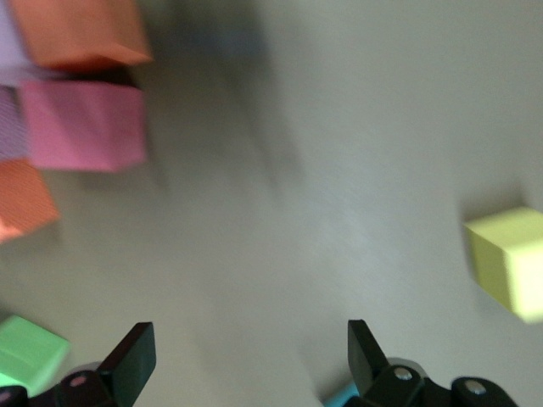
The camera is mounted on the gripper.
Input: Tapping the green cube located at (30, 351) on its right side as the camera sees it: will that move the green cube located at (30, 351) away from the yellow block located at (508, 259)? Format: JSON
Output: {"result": "yes"}
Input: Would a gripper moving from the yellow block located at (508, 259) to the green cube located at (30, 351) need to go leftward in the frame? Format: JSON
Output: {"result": "yes"}
